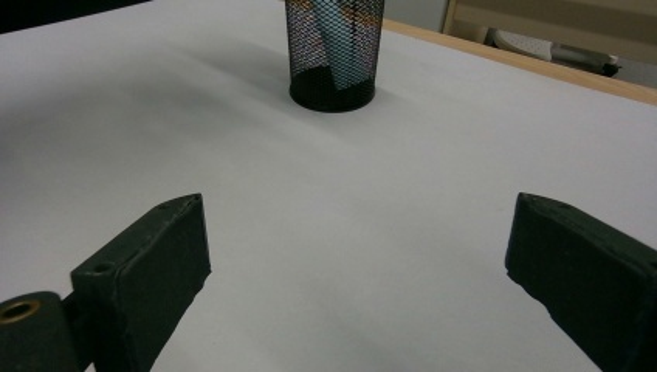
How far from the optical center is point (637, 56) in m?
1.094

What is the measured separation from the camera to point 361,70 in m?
0.285

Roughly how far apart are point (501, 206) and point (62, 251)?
0.270m

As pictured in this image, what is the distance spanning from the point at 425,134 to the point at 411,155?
0.033 meters

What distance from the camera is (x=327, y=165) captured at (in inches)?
9.86

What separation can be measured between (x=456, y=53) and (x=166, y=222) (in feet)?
1.339

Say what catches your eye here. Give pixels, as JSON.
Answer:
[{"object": "mesh cup", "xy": [333, 53]}]

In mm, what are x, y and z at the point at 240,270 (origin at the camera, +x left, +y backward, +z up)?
(48, -185, -47)

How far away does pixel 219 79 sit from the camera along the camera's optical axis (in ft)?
1.134

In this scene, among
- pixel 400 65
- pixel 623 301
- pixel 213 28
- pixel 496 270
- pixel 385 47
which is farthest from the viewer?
pixel 213 28

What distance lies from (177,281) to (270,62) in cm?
34.2

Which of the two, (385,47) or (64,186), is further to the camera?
(385,47)

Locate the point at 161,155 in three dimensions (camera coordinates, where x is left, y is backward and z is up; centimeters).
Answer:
(12.7, -25.7, 2.3)

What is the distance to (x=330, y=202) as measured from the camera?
22.3 centimetres

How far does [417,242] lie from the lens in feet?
0.655

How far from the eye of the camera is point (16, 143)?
26.7cm

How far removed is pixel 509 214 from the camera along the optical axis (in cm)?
21.6

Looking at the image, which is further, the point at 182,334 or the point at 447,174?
the point at 447,174
